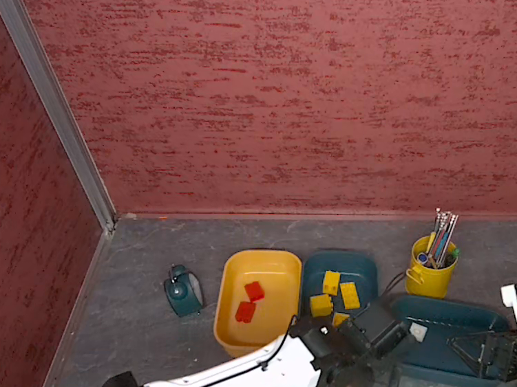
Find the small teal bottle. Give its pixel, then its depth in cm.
(184, 288), 100.6 cm
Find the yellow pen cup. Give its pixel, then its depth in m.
(429, 274), 1.019 m
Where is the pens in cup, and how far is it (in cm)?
(446, 223), 101.0 cm
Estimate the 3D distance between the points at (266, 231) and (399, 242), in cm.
32.7
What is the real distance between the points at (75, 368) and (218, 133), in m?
0.56
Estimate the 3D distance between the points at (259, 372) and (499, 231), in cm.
90.0
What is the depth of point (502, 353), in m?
0.71
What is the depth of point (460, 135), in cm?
109.4
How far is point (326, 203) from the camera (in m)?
1.26
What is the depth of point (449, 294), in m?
1.10
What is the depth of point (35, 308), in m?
0.98
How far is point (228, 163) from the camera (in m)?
1.16
